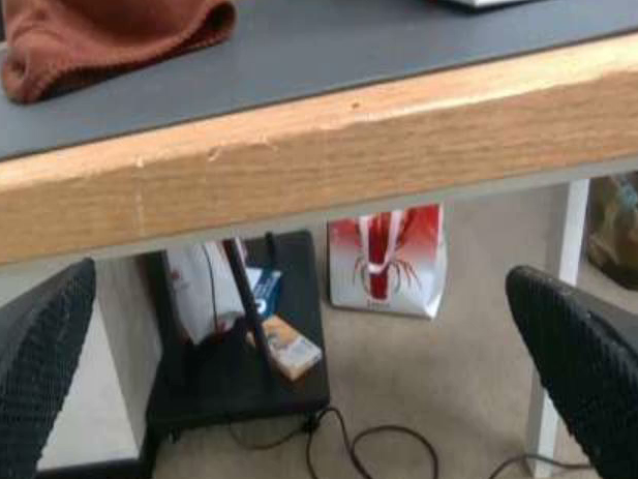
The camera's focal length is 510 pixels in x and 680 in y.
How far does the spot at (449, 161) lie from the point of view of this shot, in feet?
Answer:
I'd say 0.6 feet.
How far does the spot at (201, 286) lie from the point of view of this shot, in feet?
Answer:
I'd say 4.0 feet.
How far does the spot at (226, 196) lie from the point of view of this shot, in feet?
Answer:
I'd say 0.6 feet.
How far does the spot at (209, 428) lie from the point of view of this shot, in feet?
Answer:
I'd say 3.9 feet.
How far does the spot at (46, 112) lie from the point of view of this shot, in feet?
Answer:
I'd say 0.8 feet.
